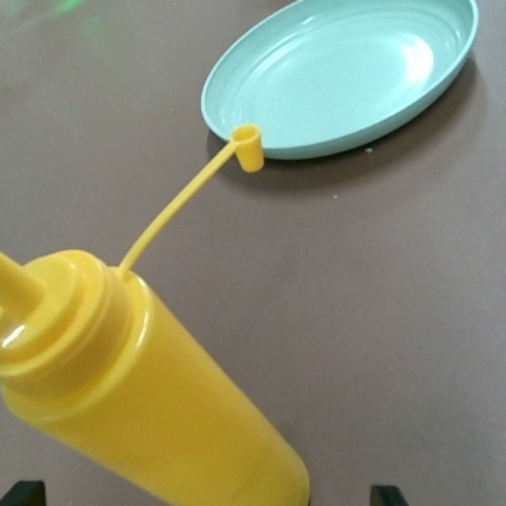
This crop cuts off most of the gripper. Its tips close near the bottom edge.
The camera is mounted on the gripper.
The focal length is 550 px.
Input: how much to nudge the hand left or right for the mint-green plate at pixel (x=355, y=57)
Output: Something like 9.1 centimeters right.
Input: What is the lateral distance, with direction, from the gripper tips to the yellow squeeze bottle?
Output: Just about 2.6 centimeters left.
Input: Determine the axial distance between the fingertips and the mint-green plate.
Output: Around 26.7 centimeters forward.
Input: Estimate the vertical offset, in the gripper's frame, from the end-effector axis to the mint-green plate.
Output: Roughly 20.6 centimeters up.
